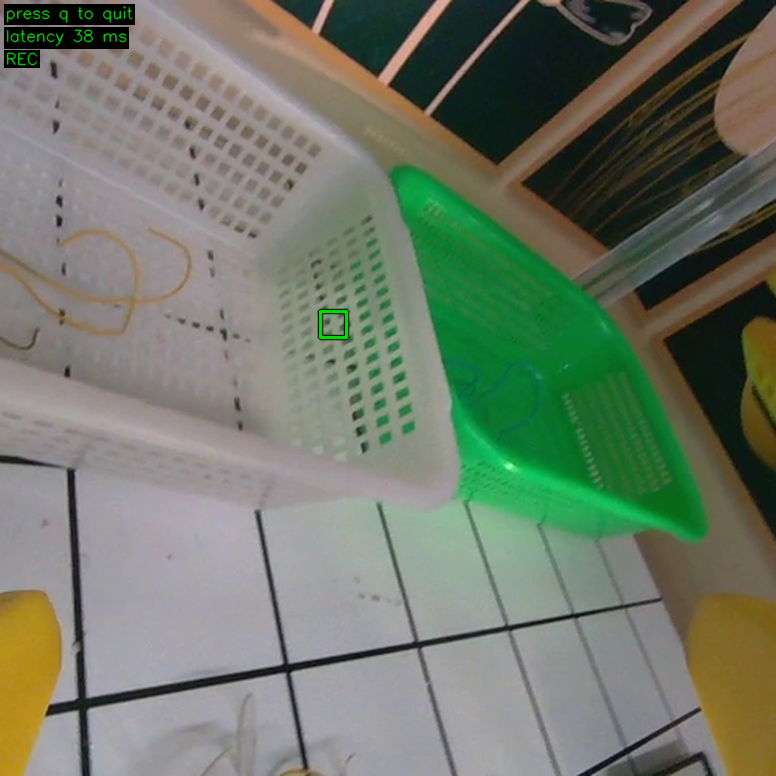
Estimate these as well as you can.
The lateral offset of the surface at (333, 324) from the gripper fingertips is 2 cm left.
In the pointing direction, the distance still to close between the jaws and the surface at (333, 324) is 30 cm.
